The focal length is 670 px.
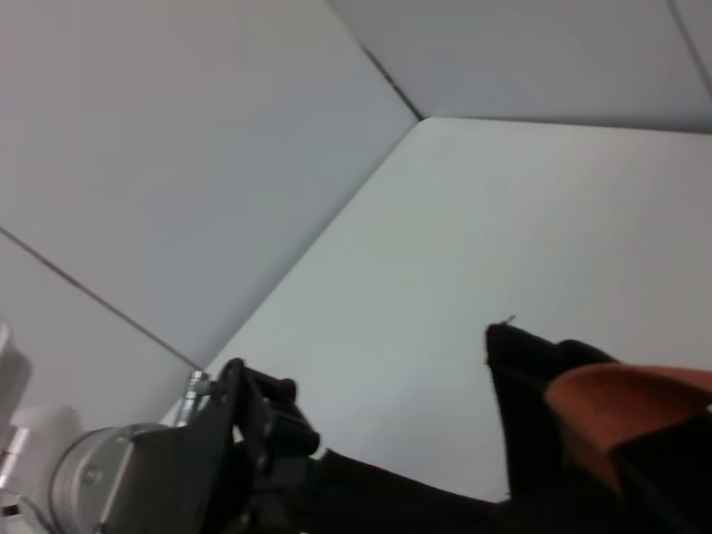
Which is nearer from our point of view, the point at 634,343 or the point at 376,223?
the point at 634,343

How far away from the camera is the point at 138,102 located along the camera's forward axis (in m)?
0.701

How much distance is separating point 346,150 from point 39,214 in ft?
1.137

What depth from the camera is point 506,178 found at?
621 mm

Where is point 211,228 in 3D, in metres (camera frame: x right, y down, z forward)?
(-0.173, -0.046, 0.768)

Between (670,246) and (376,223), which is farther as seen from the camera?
(376,223)

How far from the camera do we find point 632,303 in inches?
17.33

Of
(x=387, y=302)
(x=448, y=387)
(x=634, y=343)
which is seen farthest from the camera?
(x=387, y=302)

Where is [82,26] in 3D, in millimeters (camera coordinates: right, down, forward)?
(-272, -236, 660)

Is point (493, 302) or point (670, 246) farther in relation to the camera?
point (493, 302)

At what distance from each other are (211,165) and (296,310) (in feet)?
0.629

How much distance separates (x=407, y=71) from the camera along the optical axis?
756 mm

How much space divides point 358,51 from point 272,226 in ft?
0.757

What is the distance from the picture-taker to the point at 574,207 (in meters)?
0.535

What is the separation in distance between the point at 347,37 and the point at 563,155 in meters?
0.326

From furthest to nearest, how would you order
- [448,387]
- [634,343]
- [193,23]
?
1. [193,23]
2. [448,387]
3. [634,343]

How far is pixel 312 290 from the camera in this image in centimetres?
72.0

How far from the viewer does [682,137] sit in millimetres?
509

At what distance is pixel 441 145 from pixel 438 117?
62 millimetres

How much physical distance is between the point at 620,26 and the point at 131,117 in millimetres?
475

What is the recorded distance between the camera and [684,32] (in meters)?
0.442

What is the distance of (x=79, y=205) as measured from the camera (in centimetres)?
69.7

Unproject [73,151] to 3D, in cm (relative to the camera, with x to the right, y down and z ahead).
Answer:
(-29.1, -11.7, 68.2)
